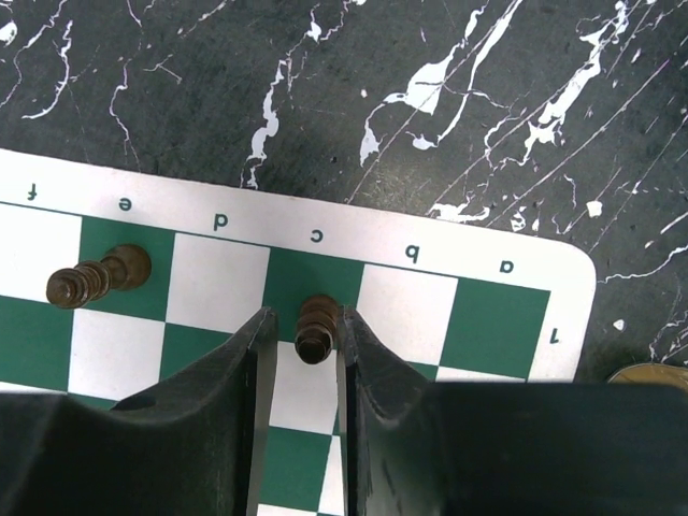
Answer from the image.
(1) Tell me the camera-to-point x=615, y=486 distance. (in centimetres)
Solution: 3.0
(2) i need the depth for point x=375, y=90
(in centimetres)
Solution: 17.3
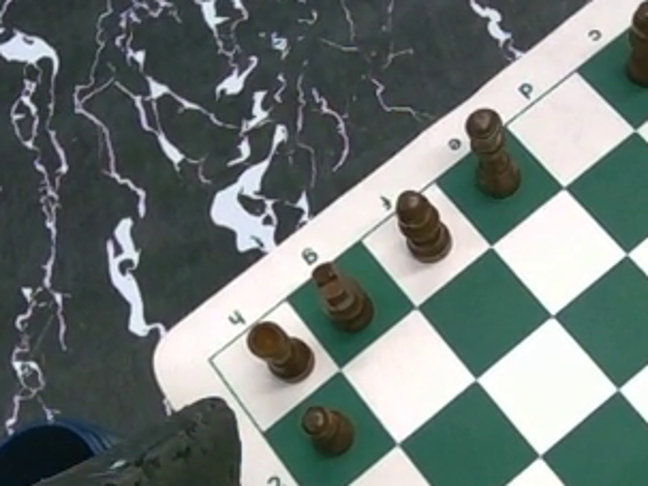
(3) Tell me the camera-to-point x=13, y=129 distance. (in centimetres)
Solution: 43.8
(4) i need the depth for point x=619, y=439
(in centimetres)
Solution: 31.0
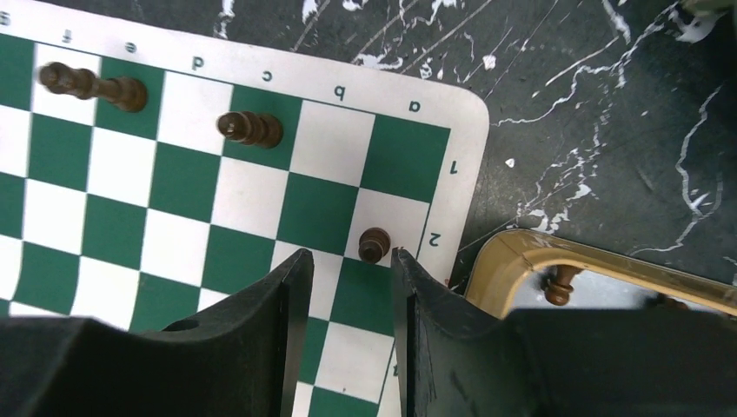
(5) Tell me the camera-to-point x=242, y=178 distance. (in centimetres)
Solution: 19.6
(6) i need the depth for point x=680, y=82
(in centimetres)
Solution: 16.9
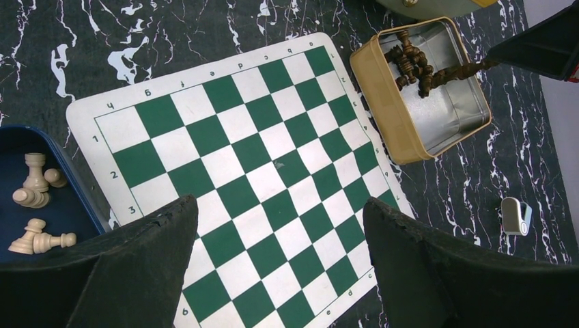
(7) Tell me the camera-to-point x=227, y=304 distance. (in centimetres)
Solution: 30.1
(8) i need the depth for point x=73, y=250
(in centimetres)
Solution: 7.9
